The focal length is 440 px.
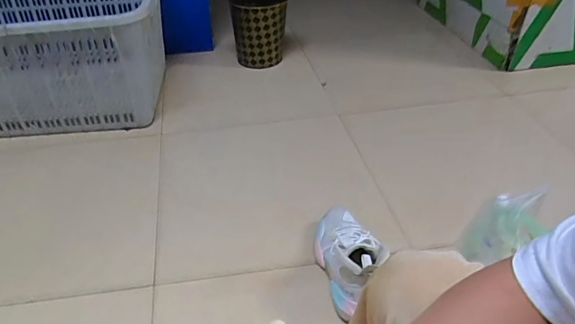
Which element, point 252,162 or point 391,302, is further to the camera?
point 252,162

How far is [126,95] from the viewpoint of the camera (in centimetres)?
145.2

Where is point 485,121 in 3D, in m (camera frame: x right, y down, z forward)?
(0.681, -0.139, 1.598)

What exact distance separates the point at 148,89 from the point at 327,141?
2.167 feet

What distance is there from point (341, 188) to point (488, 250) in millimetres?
701

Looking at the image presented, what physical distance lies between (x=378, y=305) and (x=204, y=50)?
1751mm

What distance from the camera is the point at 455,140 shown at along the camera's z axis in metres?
1.567

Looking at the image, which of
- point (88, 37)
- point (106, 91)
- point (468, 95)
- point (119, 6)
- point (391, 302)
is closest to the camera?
point (391, 302)

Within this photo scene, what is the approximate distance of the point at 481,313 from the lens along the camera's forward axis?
1.118 ft

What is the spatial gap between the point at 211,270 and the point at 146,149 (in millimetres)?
556

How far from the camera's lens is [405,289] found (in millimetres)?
426

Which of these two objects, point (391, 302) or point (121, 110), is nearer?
point (391, 302)

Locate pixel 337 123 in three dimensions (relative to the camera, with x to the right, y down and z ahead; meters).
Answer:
(0.163, -0.127, 1.493)

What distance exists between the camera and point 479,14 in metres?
1.933

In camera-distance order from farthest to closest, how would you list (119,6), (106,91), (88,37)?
(119,6)
(106,91)
(88,37)

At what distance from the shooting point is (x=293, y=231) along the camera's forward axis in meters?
1.178

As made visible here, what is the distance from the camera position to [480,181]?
5.142 ft

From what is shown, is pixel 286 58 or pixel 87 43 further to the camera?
pixel 286 58

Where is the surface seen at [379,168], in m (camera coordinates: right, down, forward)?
(0.307, 0.023, 1.521)

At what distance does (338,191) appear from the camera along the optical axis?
150.4 centimetres

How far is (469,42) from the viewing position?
193.3cm

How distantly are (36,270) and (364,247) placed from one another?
75.6 centimetres

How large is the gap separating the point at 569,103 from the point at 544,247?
1599 mm
